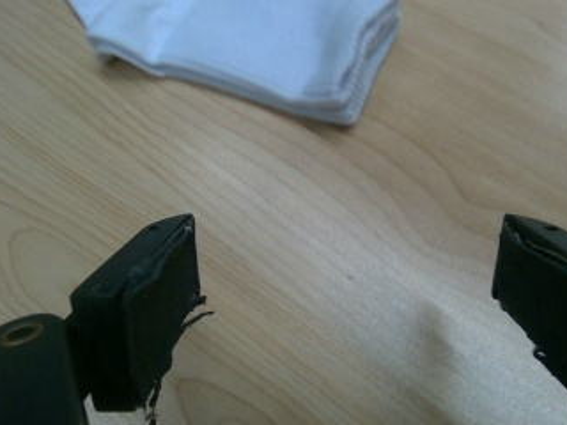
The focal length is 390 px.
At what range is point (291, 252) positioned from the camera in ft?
0.50

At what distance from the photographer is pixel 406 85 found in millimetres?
178

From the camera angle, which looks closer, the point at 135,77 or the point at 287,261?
the point at 287,261

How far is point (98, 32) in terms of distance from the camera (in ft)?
0.63

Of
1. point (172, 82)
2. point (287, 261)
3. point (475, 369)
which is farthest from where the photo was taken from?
point (172, 82)

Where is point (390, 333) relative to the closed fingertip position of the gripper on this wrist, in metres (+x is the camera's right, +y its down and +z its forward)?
(0.021, 0.037, 0.023)

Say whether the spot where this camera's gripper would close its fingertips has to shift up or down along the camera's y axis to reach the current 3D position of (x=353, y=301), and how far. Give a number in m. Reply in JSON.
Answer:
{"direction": "down", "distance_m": 0.027}

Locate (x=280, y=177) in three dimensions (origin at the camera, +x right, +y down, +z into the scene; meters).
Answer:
(-0.001, -0.015, 0.167)

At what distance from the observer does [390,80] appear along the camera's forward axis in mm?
181

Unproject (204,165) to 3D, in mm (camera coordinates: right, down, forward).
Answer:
(-35, -21, 175)

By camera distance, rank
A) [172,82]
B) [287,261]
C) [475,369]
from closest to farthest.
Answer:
[475,369] → [287,261] → [172,82]

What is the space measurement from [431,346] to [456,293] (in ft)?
0.07

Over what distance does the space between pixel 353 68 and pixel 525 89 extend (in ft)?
0.27

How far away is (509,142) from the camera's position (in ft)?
0.52

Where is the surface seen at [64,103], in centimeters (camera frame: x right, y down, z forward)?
(-11.0, -5.5, 20.2)

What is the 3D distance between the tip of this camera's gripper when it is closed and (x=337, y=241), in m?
0.04

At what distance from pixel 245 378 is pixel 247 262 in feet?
0.14

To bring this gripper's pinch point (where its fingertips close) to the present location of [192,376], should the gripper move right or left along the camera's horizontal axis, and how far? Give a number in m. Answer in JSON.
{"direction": "left", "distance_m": 0.050}

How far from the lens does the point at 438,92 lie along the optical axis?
174 millimetres

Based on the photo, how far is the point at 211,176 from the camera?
0.565 ft

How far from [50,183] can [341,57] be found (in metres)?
0.14

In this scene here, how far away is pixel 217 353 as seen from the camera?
0.14m

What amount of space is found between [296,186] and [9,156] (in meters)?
0.14

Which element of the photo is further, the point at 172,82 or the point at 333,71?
the point at 172,82

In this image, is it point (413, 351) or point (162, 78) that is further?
point (162, 78)

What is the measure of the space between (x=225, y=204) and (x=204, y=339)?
55mm

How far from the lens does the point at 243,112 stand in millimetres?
184
